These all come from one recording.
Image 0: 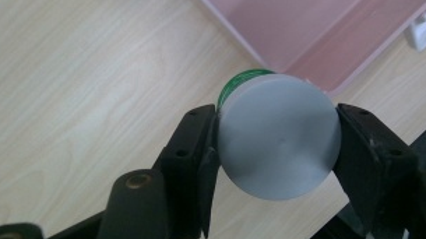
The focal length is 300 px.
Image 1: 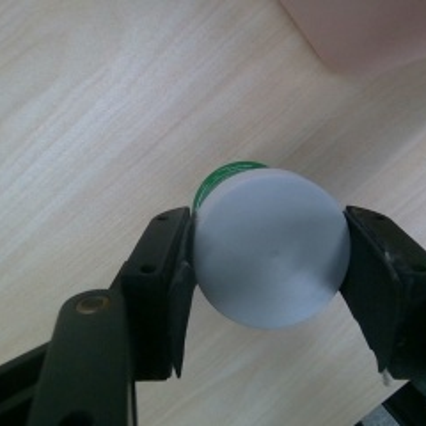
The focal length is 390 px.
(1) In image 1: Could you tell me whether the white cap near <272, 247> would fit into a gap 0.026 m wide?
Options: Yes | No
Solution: No
